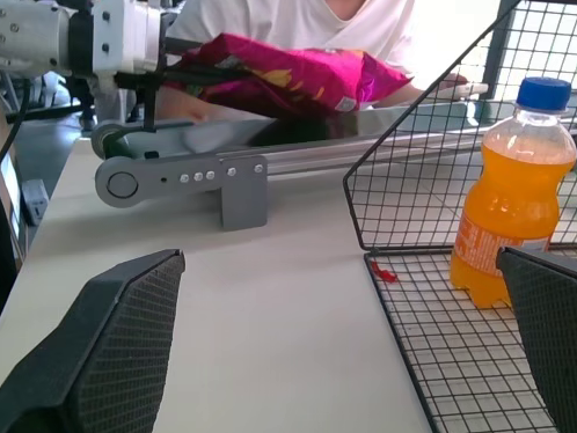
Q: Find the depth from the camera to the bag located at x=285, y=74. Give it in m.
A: I'd estimate 0.407 m.
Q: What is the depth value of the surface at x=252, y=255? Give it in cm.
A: Depth: 38.1 cm.
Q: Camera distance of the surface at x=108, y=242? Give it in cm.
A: Approximately 40.0 cm.
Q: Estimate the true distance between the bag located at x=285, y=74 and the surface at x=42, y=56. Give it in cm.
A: Estimated: 19.5 cm.
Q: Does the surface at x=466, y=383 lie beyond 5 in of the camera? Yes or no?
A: yes
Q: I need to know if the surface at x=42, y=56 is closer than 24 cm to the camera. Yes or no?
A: no
